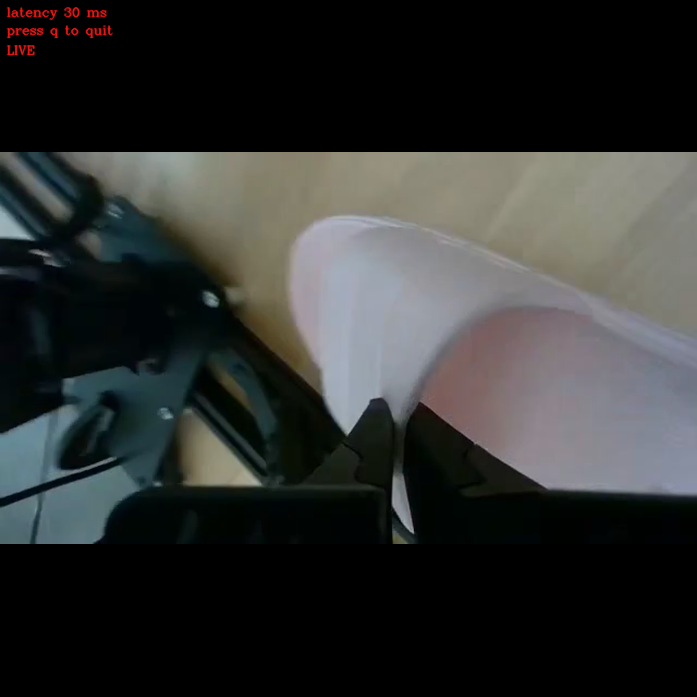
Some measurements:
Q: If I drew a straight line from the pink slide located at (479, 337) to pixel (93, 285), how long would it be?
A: ~20.8 cm
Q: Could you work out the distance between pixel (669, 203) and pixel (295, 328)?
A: ~17.7 cm
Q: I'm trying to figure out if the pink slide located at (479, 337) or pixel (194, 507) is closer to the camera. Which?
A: Pixel (194, 507)
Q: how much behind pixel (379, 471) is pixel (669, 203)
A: ~6.0 cm
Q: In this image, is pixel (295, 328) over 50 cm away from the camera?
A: No
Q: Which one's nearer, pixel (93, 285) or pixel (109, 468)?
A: Pixel (93, 285)
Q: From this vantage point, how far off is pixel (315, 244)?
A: ~19.3 cm
